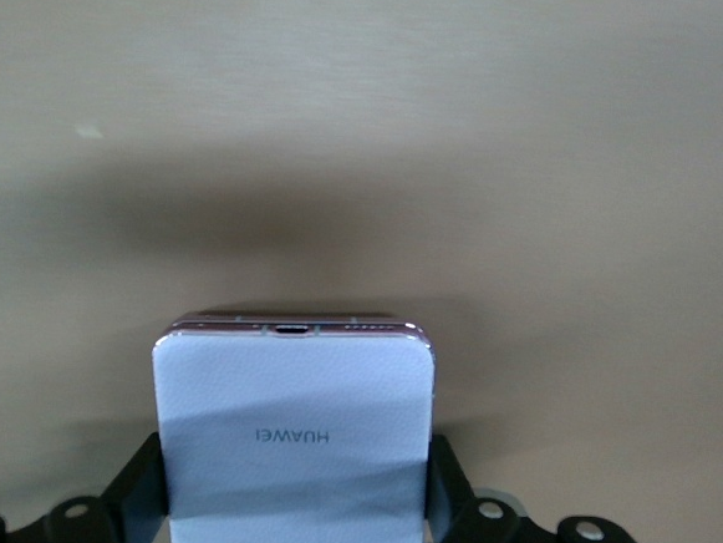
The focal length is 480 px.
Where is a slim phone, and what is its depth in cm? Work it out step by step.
Location: (295, 419)
Endpoints: (161, 437), (428, 437)
Span in the image = 428 - 161 = 267 px
Actual span ≈ 7.1 cm
Depth = focal length * actual span / span in the image = 480 * 7.1 / 267 = 12.8 cm
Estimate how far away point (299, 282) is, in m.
0.136
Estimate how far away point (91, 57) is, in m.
0.117
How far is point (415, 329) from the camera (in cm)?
12.4
